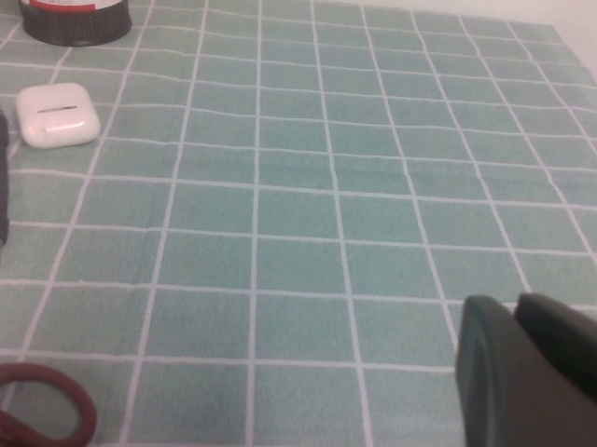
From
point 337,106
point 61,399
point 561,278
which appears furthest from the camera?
point 337,106

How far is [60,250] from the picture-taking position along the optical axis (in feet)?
1.073

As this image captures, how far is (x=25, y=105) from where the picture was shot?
1.280ft

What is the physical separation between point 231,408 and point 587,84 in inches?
19.77

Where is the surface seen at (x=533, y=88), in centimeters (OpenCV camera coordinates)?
(22.8, -14.2, 55.1)

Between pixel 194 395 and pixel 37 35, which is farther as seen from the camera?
pixel 37 35

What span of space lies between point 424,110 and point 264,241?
229 millimetres

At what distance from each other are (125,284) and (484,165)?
284mm

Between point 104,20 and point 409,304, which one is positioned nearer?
point 409,304

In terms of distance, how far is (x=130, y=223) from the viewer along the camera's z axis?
13.76 inches

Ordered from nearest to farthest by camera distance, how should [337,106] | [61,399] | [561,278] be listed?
[61,399] < [561,278] < [337,106]

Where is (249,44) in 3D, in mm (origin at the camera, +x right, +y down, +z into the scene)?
(-47, -191, 564)

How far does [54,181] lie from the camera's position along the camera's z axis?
0.375 m

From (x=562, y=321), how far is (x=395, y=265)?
0.799 feet

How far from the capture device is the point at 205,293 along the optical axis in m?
0.313

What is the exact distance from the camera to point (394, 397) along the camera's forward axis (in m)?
0.275

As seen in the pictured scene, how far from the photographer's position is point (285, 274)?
0.330 m

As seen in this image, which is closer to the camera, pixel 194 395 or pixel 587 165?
pixel 194 395

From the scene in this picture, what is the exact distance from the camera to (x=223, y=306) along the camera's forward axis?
1.006ft

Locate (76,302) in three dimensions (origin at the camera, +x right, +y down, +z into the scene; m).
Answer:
(-0.115, 0.035, 0.299)

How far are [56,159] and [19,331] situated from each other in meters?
0.150

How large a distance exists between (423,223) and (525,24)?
17.02 inches

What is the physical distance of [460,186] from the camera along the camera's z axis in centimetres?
41.5
